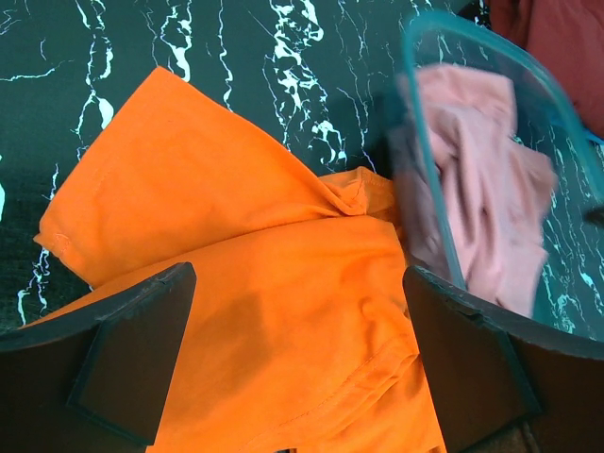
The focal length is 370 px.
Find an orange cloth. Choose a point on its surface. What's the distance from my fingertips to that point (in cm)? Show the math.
Where the fingertips would meet: at (298, 277), depth ≈ 14.9 cm
Orange cloth: at (298, 356), depth ≈ 23.3 cm
Ahead = object depth − fingertip depth = 23.3 − 14.9 = 8.4 cm
Right of the fingertips ≈ -0.1 cm
Down from the fingertips ≈ 6.1 cm
Distance = √(ahead² + right² + down²) = √(8.4² + (-0.1)² + 6.1²) = 10.4 cm
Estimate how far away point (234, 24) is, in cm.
32.3
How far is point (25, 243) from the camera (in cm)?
20.7
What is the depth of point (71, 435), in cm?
7.5
